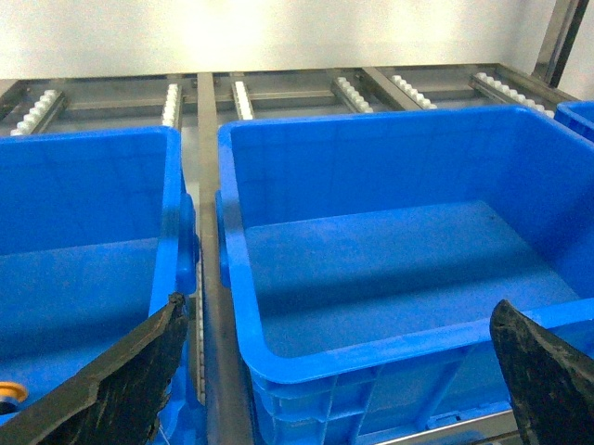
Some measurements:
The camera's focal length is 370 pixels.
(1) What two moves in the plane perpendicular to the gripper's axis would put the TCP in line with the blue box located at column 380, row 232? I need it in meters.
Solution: right 0.096 m, down 0.199 m
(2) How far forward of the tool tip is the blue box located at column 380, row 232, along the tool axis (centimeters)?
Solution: ~39.2 cm
